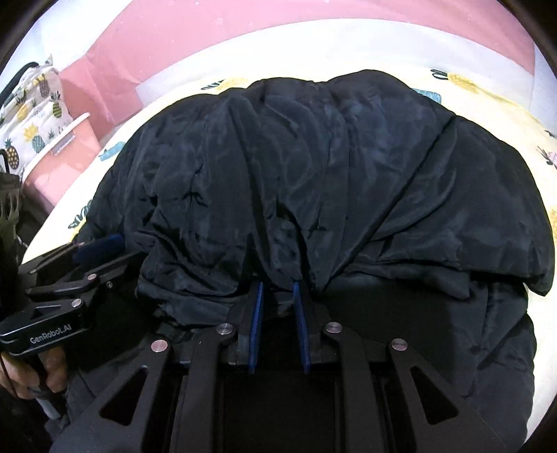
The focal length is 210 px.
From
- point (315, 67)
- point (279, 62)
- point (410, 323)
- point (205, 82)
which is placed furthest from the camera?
point (205, 82)

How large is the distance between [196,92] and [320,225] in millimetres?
683

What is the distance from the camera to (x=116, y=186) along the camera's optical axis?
0.176 metres

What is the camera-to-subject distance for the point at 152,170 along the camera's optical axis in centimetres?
14.3

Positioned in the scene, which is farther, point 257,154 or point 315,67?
point 315,67

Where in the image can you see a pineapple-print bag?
(31, 104)

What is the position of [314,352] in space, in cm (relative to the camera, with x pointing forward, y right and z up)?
(6.7, 1.4, -4.1)

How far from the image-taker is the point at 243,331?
0.076 m

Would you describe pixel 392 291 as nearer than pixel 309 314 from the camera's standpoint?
No

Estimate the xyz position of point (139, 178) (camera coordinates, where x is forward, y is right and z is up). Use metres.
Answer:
(0.144, -0.111, 0.045)

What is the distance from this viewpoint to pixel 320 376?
6.3 centimetres

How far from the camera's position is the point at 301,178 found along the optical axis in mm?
117

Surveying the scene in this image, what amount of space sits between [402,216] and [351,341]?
0.076 meters

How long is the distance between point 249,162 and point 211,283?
0.074 m

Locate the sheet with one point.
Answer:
(504,115)

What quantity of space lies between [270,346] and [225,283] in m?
0.044

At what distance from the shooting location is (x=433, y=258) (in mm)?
103

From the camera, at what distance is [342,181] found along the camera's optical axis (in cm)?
11.4

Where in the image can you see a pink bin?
(66, 153)

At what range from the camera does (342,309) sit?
0.112 meters
